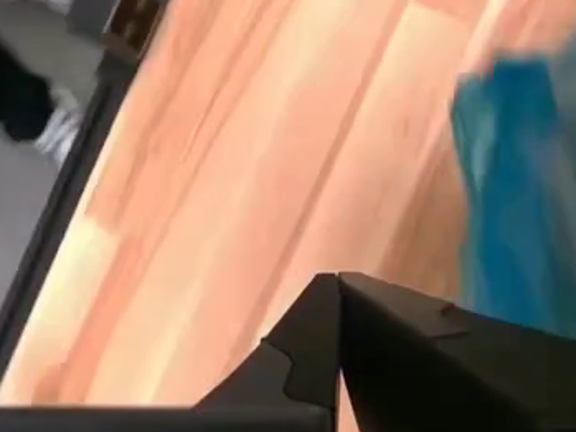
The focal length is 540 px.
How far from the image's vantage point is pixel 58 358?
0.349 m

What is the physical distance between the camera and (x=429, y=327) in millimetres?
72

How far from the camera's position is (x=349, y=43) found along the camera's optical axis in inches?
12.96

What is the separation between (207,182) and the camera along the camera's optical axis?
33.9cm

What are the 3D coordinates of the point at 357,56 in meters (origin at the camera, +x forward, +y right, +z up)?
(0.329, 0.043, 0.099)

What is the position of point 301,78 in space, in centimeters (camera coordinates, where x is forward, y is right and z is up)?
(33.2, 0.8, 8.7)

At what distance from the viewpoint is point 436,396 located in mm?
61

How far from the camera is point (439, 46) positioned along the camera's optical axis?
0.323 m

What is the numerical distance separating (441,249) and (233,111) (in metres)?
0.154

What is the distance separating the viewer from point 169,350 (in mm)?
341

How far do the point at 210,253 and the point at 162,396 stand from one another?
97mm

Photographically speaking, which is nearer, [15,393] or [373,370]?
[373,370]

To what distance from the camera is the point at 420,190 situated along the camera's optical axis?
324 mm

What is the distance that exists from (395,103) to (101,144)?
0.624 feet

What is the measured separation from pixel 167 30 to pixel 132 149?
80 millimetres

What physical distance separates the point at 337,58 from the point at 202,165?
0.108m

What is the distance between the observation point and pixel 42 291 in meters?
0.352

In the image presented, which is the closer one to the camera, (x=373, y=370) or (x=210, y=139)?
(x=373, y=370)

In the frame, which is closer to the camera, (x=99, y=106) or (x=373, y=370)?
(x=373, y=370)

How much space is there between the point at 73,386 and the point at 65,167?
0.144 metres

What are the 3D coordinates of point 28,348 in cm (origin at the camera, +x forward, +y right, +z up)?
(35.2, -17.1, -8.8)
